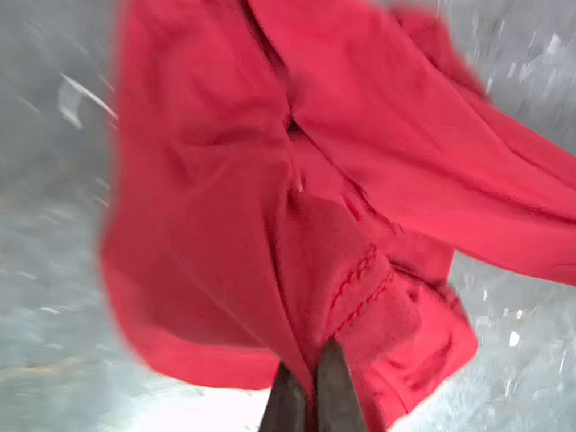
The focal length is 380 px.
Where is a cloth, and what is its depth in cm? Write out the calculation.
Pixel: (320, 155)
Edges: (197, 383), (462, 62)
Apparent size = √((462 - 197)² + (383 - 62)²) = 416 px
Physical size ≈ 27.6 cm
Distance from the camera = focal length · physical size / apparent size = 380 · 27.6 / 416 = 25.2 cm
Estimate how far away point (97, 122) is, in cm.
23.9
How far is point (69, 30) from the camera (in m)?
0.242
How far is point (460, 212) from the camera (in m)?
0.229
